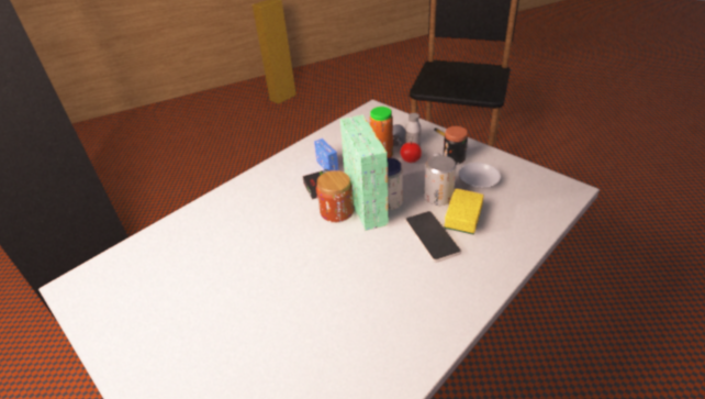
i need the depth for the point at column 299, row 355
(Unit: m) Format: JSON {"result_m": 0.88}
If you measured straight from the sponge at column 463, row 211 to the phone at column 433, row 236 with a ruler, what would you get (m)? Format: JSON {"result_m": 0.10}
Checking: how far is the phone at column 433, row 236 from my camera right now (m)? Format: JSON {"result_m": 1.08}
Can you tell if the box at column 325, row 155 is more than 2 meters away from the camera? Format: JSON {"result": false}
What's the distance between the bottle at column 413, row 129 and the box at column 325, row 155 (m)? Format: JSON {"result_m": 0.27}
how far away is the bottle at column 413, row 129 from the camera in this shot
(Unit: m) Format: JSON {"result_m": 1.32}
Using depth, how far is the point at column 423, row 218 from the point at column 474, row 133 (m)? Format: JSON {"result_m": 1.72}
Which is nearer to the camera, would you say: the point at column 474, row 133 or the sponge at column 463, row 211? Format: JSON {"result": "sponge at column 463, row 211"}
